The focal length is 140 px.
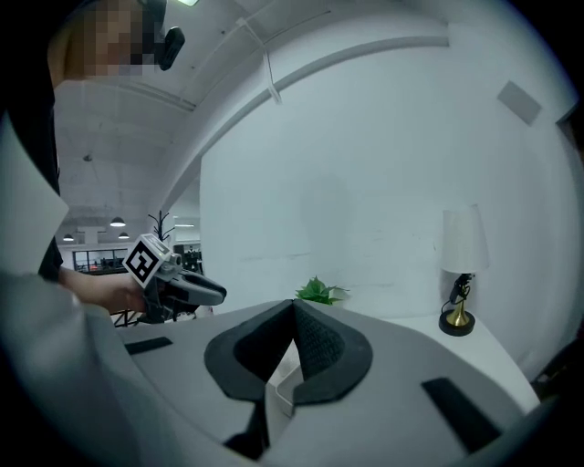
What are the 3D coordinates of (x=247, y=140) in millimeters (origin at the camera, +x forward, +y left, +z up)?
(822, 321, 642)

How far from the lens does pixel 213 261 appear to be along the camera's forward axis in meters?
1.049

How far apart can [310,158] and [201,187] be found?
1157mm

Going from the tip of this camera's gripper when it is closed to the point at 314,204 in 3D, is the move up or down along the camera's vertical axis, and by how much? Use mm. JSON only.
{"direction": "up", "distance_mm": 175}

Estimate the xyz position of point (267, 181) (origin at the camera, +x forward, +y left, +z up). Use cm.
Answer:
(72.6, 14.5, 28.5)

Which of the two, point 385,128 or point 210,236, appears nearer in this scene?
point 385,128

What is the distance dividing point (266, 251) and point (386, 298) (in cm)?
60.2

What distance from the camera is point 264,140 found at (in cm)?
74.5

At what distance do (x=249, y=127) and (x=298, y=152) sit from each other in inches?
20.91

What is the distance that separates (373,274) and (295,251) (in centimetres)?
35.2

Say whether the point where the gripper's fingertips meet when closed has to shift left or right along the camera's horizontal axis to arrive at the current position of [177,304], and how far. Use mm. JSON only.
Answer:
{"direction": "left", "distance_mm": 207}

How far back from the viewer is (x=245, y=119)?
85.2 cm

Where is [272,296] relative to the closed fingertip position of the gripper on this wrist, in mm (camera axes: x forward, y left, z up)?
(617, 114, -306)

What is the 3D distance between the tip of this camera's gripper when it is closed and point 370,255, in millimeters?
477

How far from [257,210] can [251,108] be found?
2.661 feet

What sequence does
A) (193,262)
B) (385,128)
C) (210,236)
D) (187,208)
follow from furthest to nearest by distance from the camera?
(193,262), (187,208), (210,236), (385,128)

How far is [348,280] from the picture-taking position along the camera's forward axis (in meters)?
0.522

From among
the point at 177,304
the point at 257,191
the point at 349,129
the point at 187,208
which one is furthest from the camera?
the point at 187,208

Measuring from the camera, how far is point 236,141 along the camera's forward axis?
0.887 metres

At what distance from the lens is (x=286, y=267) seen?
67.4cm

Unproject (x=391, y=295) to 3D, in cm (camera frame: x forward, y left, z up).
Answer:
(43.5, -36.8, -23.8)

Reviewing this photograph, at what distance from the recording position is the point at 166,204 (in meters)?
2.146

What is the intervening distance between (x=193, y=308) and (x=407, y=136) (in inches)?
32.98

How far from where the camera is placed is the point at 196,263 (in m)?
4.210

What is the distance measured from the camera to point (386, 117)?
0.412 meters

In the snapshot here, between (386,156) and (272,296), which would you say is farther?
(272,296)

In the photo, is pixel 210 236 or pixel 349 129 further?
pixel 210 236
